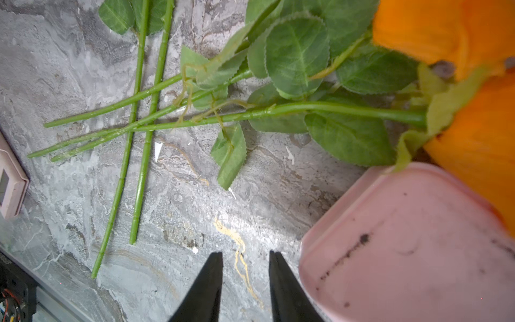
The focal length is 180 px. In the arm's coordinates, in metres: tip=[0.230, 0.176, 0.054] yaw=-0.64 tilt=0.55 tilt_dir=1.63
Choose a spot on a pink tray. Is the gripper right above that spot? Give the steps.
Pink tray: at (408, 253)
Spot straight below the gripper: (271, 226)
Gap right in the image ≈ 0.073 m
Gap up in the image ≈ 0.011 m (measured parallel to the ground, though from here the point appears below the landing spot)
Image right, in the arm's axes = (cos(yaw), sin(yaw)) = (cos(-0.64), sin(-0.64)) = (0.802, -0.597)
Image up, in the arm's axes = (-sin(yaw), cos(yaw)) = (0.597, 0.802)
Move = gap right · image right + gap up · image up = 0.073 · (0.802, -0.597) + 0.011 · (0.597, 0.802) = (0.065, -0.035) m
New position = tip + move = (0.230, 0.176) + (0.065, -0.035) = (0.295, 0.141) m
Distance to move = √(0.065² + (-0.035)²) = 0.074 m
Lined up (within 0.02 m)? 0.074 ≥ 0.02, so no
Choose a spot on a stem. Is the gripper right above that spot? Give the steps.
Stem: at (145, 156)
Spot straight below the gripper: (271, 226)
Gap right in the image ≈ -0.123 m
Gap up in the image ≈ 0.048 m
Image right, in the arm's axes = (cos(yaw), sin(yaw)) = (cos(-0.64), sin(-0.64)) = (0.802, -0.597)
Image up, in the arm's axes = (-sin(yaw), cos(yaw)) = (0.597, 0.802)
Move = gap right · image right + gap up · image up = -0.123 · (0.802, -0.597) + 0.048 · (0.597, 0.802) = (-0.070, 0.112) m
New position = tip + move = (0.230, 0.176) + (-0.070, 0.112) = (0.160, 0.288) m
Distance to move = √((-0.070)² + 0.112²) = 0.132 m
Lined up (within 0.02 m)? 0.132 ≥ 0.02, so no
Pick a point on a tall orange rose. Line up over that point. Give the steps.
Tall orange rose: at (460, 31)
Spot straight below the gripper: (271, 226)
Gap right in the image ≈ 0.072 m
Gap up in the image ≈ 0.089 m
Image right, in the arm's axes = (cos(yaw), sin(yaw)) = (cos(-0.64), sin(-0.64)) = (0.802, -0.597)
Image up, in the arm's axes = (-sin(yaw), cos(yaw)) = (0.597, 0.802)
Move = gap right · image right + gap up · image up = 0.072 · (0.802, -0.597) + 0.089 · (0.597, 0.802) = (0.111, 0.028) m
New position = tip + move = (0.230, 0.176) + (0.111, 0.028) = (0.341, 0.204) m
Distance to move = √(0.111² + 0.028²) = 0.114 m
Lined up before the move (within 0.02 m)? 0.114 ≥ 0.02, so no
